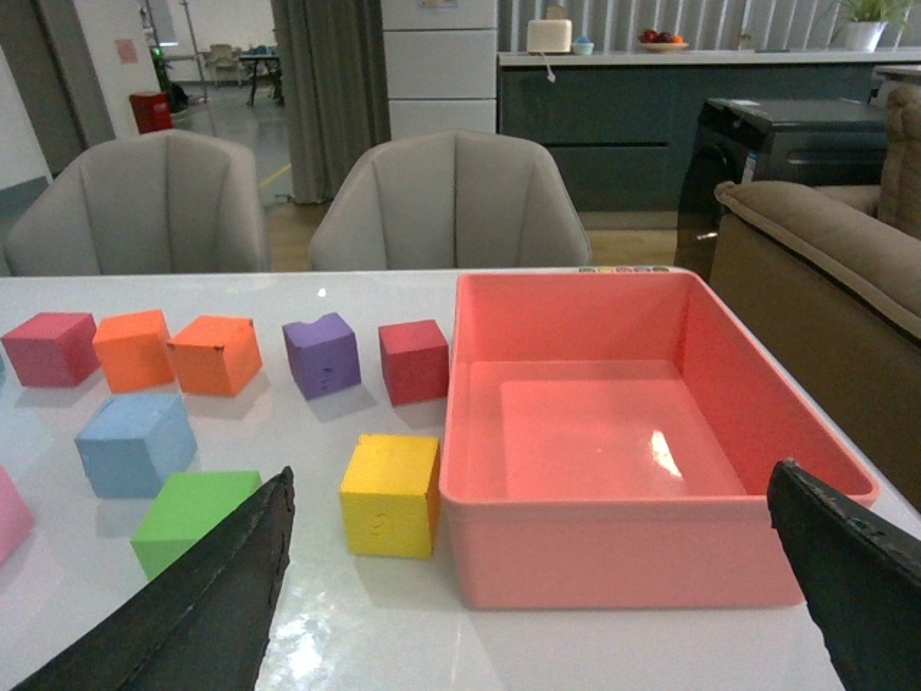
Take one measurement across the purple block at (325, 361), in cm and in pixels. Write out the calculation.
Physical span: about 7.4 cm
Endpoints: (315, 323), (333, 392)
Span in pixels = sqrt((333 - 315)^2 + (392 - 323)^2) = 71 px
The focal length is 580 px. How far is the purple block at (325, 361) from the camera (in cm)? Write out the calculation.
Distance from the camera = focal length * physical span / span in pixels = 580 * 7.4 / 71 = 60.5 cm
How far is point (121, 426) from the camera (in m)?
0.45
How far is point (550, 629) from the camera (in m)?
0.36
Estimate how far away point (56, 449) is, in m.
0.52
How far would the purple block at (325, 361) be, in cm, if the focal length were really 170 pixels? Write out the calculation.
Distance from the camera = focal length * physical span / span in pixels = 170 * 7.4 / 71 = 17.7 cm
